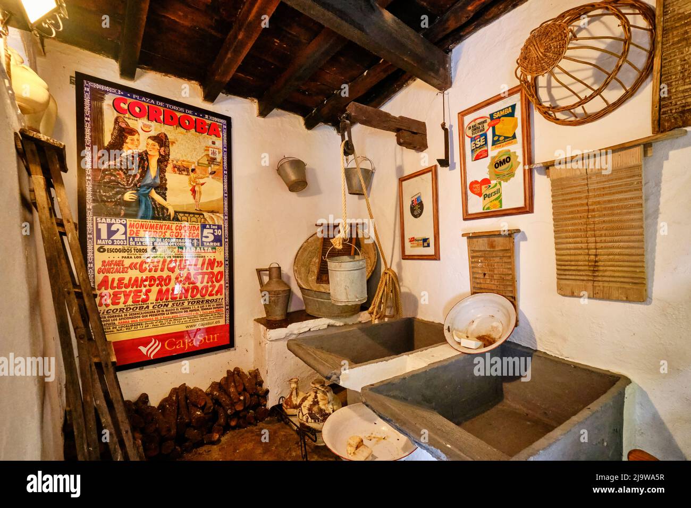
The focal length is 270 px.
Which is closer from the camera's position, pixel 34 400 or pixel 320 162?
pixel 34 400

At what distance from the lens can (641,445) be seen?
50.2 inches

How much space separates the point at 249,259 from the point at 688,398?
3060 mm

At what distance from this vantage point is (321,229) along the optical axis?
3.13 meters

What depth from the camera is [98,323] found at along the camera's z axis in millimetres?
1524

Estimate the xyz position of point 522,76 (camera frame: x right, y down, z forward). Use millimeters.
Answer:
(1078, -1084, 1634)

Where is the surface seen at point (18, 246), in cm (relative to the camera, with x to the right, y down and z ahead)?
(-144, -3, 118)

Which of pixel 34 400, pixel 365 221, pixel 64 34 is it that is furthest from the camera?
pixel 365 221

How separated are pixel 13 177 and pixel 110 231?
999 millimetres

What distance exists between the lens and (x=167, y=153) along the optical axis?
2389 mm

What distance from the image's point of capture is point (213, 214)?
8.52 ft

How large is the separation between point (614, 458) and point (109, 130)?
3.77 m

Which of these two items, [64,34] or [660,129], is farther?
[64,34]

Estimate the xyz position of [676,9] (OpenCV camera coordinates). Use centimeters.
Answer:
(143, -106, 116)

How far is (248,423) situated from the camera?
2.46 meters

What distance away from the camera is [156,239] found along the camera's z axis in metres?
2.31

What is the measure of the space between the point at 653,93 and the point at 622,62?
0.20 metres

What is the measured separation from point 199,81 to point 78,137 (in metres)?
1.13

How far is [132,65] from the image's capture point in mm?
2104

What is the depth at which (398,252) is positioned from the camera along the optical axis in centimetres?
282

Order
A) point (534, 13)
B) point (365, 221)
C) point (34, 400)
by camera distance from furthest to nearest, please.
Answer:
point (365, 221) → point (534, 13) → point (34, 400)

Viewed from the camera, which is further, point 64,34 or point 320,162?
point 320,162

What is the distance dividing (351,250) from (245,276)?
116 cm
